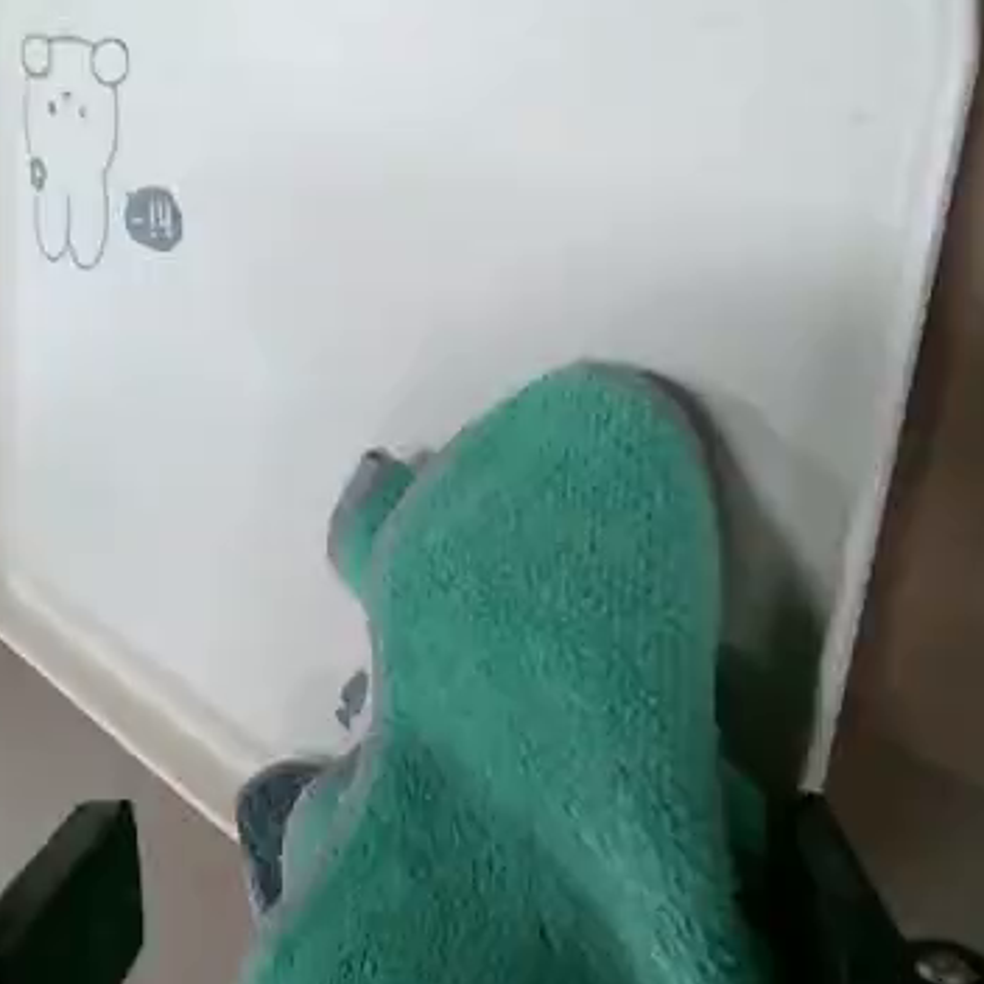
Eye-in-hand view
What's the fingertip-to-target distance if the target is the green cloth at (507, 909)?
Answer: Around 1.6 cm.
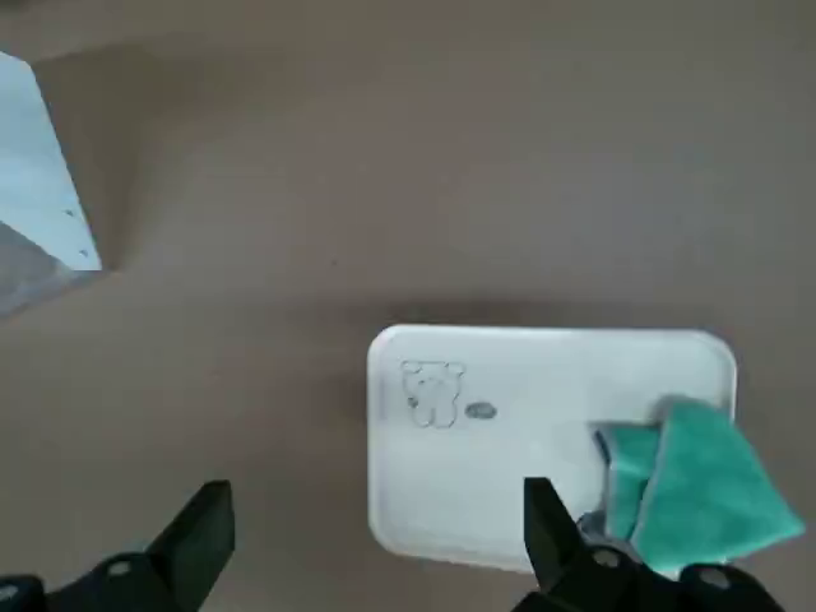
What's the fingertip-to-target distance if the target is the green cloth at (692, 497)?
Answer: Around 33.2 cm.
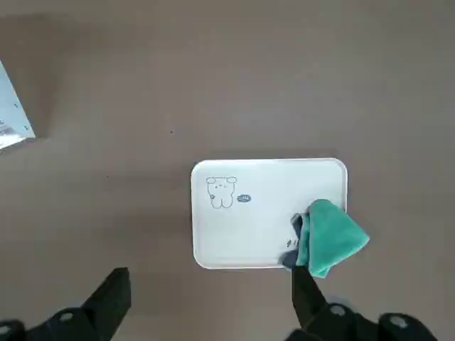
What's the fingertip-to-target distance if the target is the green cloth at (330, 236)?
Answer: Around 42.0 cm.
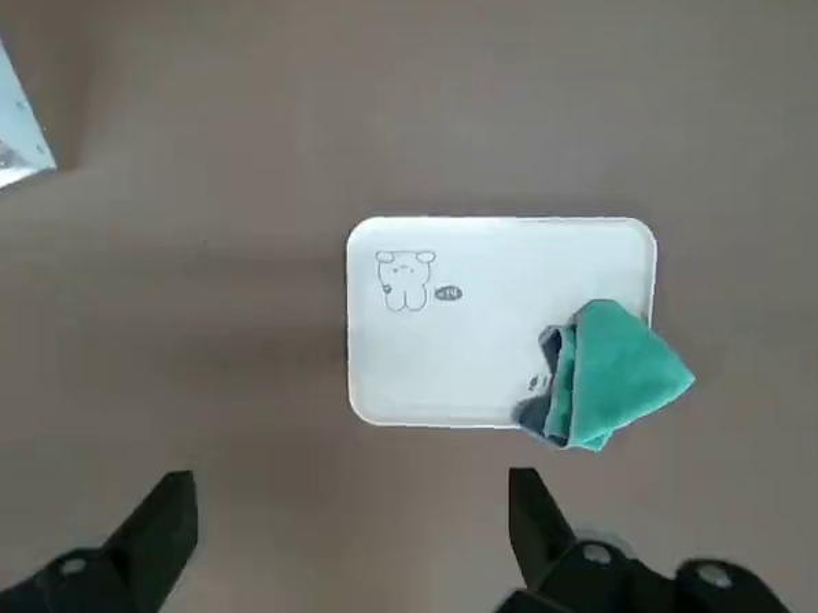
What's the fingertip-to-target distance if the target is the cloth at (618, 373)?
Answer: Around 42.4 cm.
